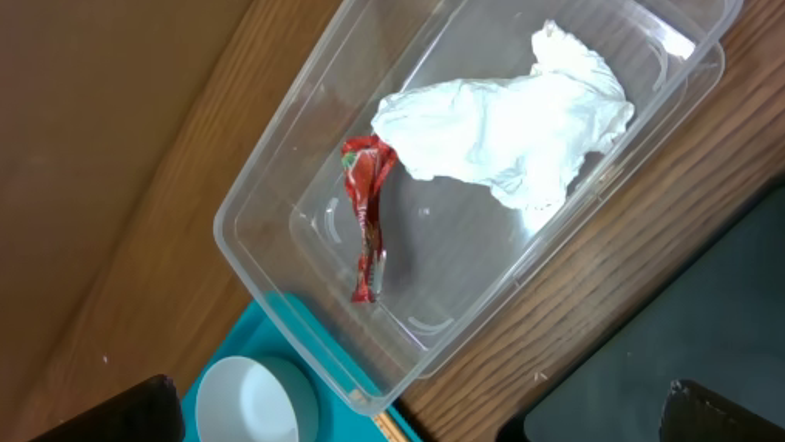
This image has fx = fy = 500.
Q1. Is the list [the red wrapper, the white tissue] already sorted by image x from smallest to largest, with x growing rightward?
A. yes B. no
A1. A.

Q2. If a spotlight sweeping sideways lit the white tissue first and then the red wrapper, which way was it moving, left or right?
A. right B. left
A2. B.

